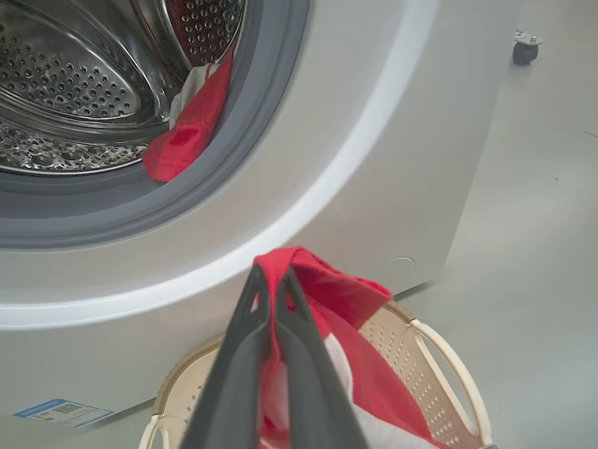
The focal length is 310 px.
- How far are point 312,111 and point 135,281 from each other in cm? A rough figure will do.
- approx 21 cm
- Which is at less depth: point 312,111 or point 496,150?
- It's point 312,111.
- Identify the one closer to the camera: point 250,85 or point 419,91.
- Point 250,85, it seems.
